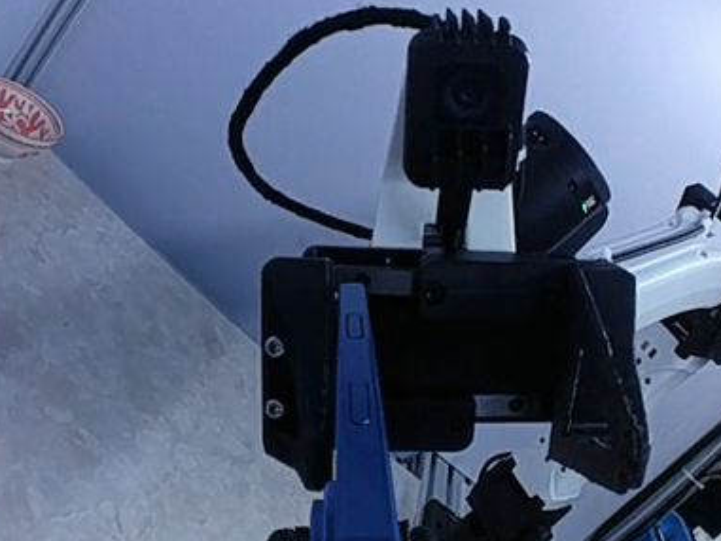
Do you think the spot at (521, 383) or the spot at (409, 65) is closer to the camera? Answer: the spot at (409, 65)
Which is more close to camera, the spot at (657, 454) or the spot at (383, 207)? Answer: the spot at (383, 207)
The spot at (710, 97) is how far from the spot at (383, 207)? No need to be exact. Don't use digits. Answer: sixty-four centimetres
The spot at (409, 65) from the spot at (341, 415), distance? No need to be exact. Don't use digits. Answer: eleven centimetres
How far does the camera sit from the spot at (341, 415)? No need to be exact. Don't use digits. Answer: eleven centimetres
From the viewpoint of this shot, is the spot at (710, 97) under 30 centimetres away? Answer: no
